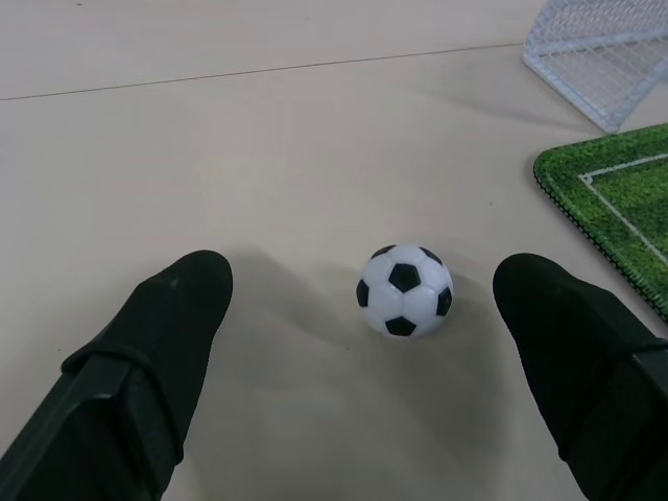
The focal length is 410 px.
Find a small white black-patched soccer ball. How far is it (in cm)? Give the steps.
Location: (405, 291)
Endpoints: (356, 291), (452, 291)
Span in the image = 452 - 356 = 96 px
Physical span ≈ 2.3 cm
Depth = focal length · physical span / span in the image = 410 · 2.3 / 96 = 9.8 cm
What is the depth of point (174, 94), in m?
0.157
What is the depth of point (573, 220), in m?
0.130
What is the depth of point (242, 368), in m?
0.094
